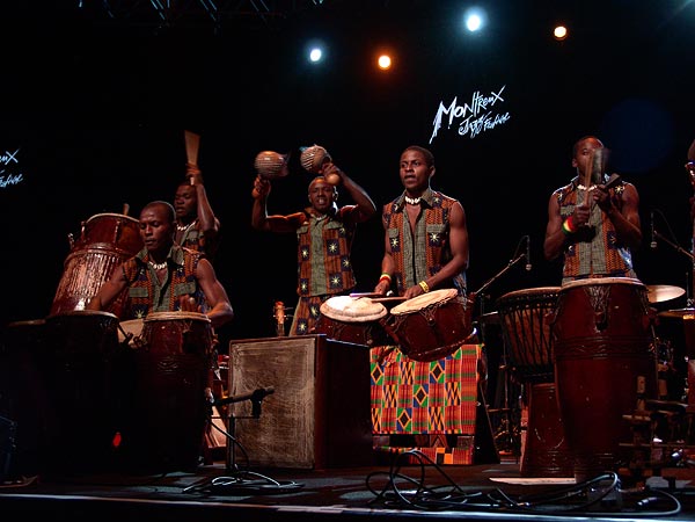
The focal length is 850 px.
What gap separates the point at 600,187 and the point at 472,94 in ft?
17.2

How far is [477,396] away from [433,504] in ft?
9.36

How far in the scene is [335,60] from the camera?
34.0ft

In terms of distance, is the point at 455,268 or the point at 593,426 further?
the point at 455,268

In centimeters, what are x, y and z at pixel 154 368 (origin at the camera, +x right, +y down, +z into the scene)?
(-109, 61, 482)

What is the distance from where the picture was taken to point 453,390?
18.6ft

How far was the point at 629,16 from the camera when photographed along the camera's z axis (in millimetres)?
8672

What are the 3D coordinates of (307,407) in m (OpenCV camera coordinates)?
(-0.23, 0.84, 4.86)

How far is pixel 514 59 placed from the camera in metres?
9.43

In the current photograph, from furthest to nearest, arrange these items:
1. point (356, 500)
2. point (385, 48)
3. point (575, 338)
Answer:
point (385, 48) > point (575, 338) > point (356, 500)

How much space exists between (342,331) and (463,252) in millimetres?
992

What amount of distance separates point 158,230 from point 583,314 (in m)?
3.02

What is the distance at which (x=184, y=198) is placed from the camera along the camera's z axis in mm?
7055

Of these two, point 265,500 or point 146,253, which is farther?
point 146,253

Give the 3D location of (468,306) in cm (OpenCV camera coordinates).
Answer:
(79, 30, 558)

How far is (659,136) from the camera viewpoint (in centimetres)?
850

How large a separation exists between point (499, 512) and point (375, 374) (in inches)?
133

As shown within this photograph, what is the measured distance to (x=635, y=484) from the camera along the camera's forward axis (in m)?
3.37

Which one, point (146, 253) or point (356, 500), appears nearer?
point (356, 500)

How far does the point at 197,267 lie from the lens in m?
5.74

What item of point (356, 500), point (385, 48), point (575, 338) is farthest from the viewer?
point (385, 48)

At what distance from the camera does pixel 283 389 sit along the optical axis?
4988 mm

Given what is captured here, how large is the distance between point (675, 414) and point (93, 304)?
12.7ft
